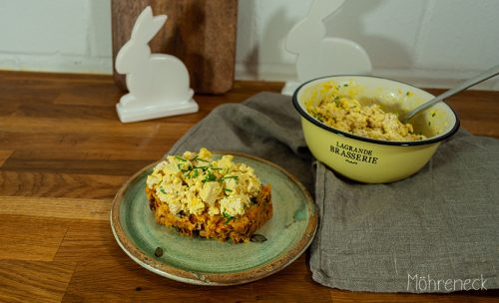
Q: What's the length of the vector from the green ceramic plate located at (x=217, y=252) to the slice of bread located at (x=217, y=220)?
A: 0.030m
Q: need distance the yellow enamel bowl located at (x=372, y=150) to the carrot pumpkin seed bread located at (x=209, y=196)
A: 0.187m
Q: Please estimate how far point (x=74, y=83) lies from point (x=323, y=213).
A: 0.487m
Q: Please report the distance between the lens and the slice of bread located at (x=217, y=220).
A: 0.648m
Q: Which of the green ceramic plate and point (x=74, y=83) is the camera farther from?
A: Point (x=74, y=83)
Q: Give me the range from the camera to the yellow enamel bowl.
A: 0.713m
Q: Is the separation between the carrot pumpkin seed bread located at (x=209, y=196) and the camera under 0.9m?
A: Yes
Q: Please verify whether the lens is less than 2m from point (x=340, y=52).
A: Yes
